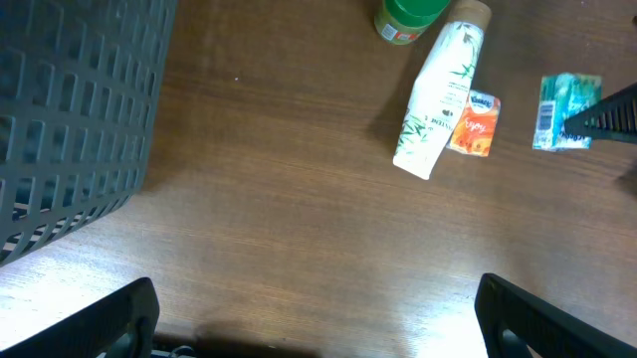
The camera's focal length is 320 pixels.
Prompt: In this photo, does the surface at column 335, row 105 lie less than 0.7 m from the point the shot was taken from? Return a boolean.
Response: True

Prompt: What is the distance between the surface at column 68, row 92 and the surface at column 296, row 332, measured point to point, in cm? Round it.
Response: Approx. 36 cm.

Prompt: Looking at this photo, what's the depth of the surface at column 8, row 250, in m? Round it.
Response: Approx. 0.21 m.

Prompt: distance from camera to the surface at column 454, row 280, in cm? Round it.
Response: Approx. 43 cm.

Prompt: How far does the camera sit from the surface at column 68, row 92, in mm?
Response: Approx. 229 mm.

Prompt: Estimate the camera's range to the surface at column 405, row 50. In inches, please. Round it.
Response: Approx. 16 in.

